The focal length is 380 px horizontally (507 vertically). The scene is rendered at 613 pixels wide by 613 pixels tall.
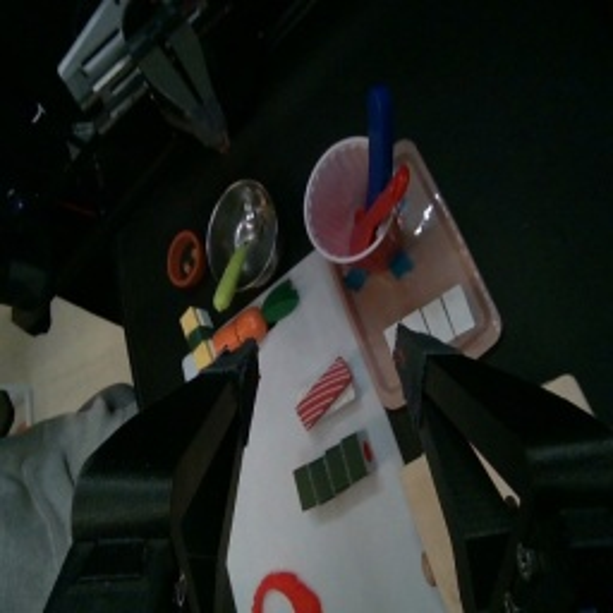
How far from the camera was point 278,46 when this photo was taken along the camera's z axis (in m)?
0.598

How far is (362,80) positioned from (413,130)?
0.324ft

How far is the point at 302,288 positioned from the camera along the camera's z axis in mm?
518

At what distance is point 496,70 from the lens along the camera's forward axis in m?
0.440

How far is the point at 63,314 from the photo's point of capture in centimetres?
202.1

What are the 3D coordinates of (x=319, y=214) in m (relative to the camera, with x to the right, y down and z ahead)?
(0.012, -0.076, 0.417)

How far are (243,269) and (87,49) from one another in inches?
11.41

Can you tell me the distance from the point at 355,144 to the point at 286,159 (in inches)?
7.62

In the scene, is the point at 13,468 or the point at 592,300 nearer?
the point at 592,300

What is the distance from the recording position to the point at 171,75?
0.294 m

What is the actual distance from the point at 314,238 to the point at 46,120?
666 millimetres

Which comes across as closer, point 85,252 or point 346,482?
point 346,482

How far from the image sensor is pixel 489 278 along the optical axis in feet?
1.365

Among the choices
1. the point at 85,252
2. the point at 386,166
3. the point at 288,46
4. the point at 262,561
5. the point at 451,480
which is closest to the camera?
the point at 451,480

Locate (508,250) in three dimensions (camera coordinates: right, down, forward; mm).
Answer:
(220, -46, 410)

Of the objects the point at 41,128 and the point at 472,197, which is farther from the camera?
the point at 41,128

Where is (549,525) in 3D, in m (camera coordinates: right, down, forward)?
(0.045, 0.031, 0.069)

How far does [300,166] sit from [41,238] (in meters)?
0.603

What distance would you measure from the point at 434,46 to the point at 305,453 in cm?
42.7

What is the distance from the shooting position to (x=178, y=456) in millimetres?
75

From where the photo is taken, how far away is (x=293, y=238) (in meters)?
0.538

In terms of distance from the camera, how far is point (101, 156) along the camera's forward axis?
2.524 ft

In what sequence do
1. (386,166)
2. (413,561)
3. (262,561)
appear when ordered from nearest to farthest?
(386,166) → (413,561) → (262,561)
